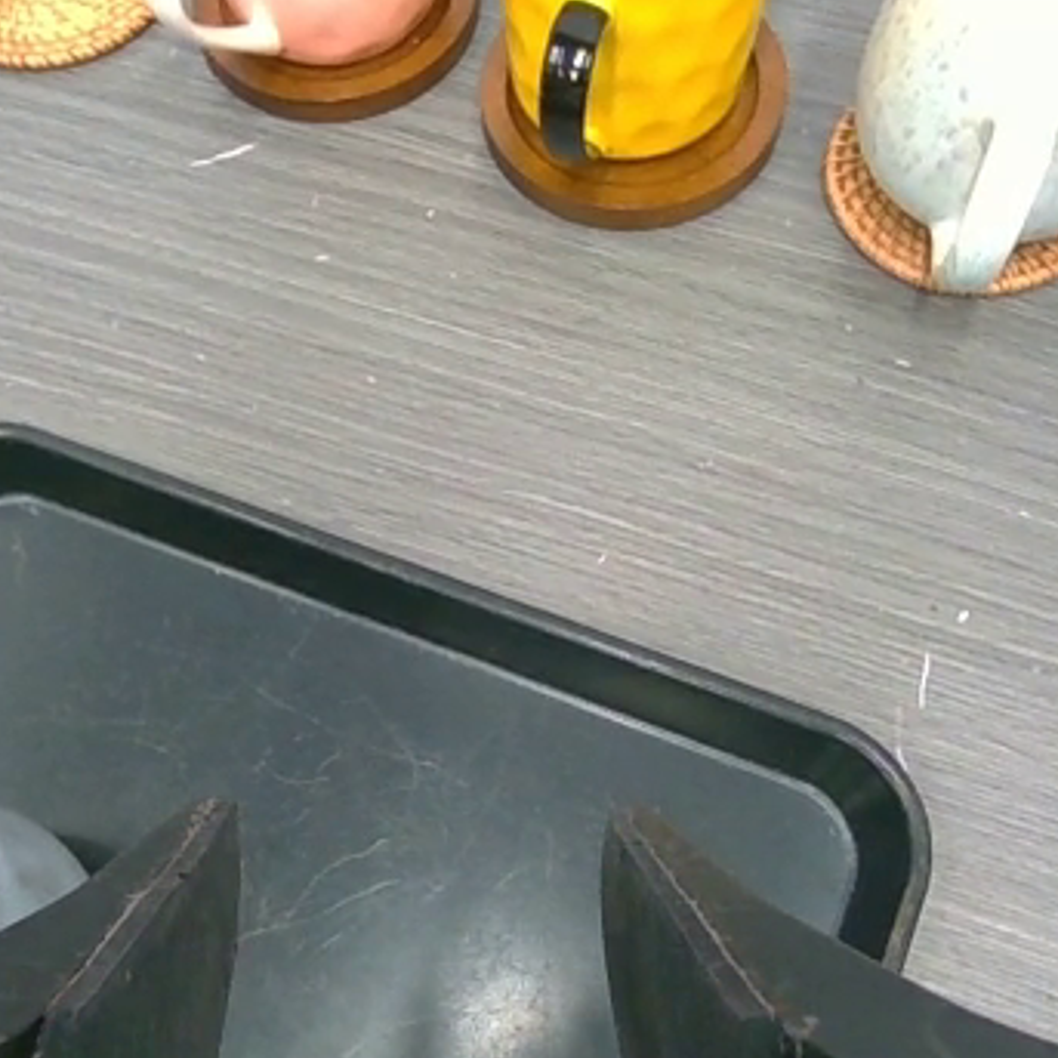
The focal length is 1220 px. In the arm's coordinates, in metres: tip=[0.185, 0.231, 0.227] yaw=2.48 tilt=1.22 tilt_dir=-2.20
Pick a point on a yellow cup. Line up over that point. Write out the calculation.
Yellow cup: at (630, 26)
Spot straight below the gripper: (497, 997)
Error right in the image: about 0.050 m
Error up in the image: about 0.273 m
Image right, in the arm's axes = (cos(yaw), sin(yaw)) = (cos(2.48), sin(2.48)) = (-0.789, 0.614)
Image up, in the arm's axes = (-sin(yaw), cos(yaw)) = (-0.614, -0.789)
Move = error right * image right + error up * image up = 0.050 * (-0.789, 0.614) + 0.273 * (-0.614, -0.789) = (-0.207, -0.185) m
Target = tip + move = (0.185, 0.231) + (-0.207, -0.185) = (-0.022, 0.046) m
Distance to move = sqrt((-0.207)^2 + (-0.185)^2) = 0.278 m
Lined up to begin with (within 0.02 m)? 0.278 >= 0.02, so no
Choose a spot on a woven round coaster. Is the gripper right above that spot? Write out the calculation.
Woven round coaster: at (871, 223)
Spot straight below the gripper: (497, 997)
Error right in the image: about 0.134 m
Error up in the image: about 0.255 m
Image right, in the arm's axes = (cos(yaw), sin(yaw)) = (cos(2.48), sin(2.48)) = (-0.789, 0.614)
Image up, in the arm's axes = (-sin(yaw), cos(yaw)) = (-0.614, -0.789)
Move = error right * image right + error up * image up = 0.134 * (-0.789, 0.614) + 0.255 * (-0.614, -0.789) = (-0.262, -0.119) m
Target = tip + move = (0.185, 0.231) + (-0.262, -0.119) = (-0.077, 0.112) m
Distance to move = sqrt((-0.262)^2 + (-0.119)^2) = 0.288 m
Lined up (within 0.02 m)? 0.288 >= 0.02, so no
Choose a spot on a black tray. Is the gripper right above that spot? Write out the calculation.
Black tray: at (63, 633)
Spot straight below the gripper: (497, 997)
Error right in the image: about -0.140 m
Error up in the image: about 0.116 m
Image right, in the arm's axes = (cos(yaw), sin(yaw)) = (cos(2.48), sin(2.48)) = (-0.789, 0.614)
Image up, in the arm's axes = (-sin(yaw), cos(yaw)) = (-0.614, -0.789)
Move = error right * image right + error up * image up = -0.140 * (-0.789, 0.614) + 0.116 * (-0.614, -0.789) = (0.039, -0.177) m
Target = tip + move = (0.185, 0.231) + (0.039, -0.177) = (0.224, 0.054) m
Distance to move = sqrt(0.039^2 + (-0.177)^2) = 0.181 m
Lined up (within 0.02 m)? 0.181 >= 0.02, so no
